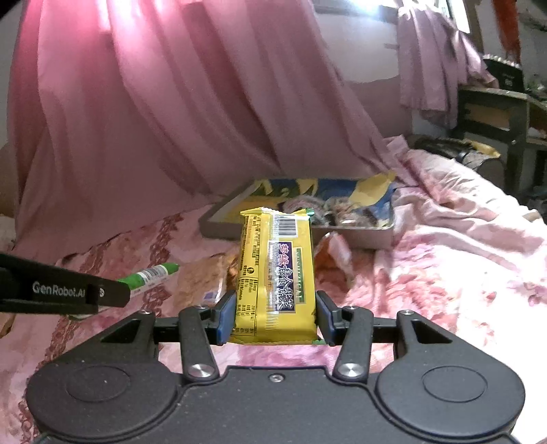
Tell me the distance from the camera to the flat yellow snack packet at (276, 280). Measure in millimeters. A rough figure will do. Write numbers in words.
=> One hundred forty-two millimetres.
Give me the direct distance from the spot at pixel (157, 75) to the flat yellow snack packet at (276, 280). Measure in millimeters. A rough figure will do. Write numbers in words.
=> Six hundred seven millimetres.
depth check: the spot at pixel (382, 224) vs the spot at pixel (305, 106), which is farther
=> The spot at pixel (305, 106).
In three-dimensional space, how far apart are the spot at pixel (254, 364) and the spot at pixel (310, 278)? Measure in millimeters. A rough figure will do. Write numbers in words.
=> One hundred sixty-four millimetres.
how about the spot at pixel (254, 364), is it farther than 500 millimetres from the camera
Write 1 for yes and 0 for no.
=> 0
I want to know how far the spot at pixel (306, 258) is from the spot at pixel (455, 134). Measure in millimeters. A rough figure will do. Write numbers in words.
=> One thousand eighteen millimetres.
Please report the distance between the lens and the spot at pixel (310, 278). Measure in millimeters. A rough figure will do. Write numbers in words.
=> One hundred forty-three millimetres.
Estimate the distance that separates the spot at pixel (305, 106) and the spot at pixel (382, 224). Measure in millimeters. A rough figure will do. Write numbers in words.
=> Four hundred thirty-three millimetres.
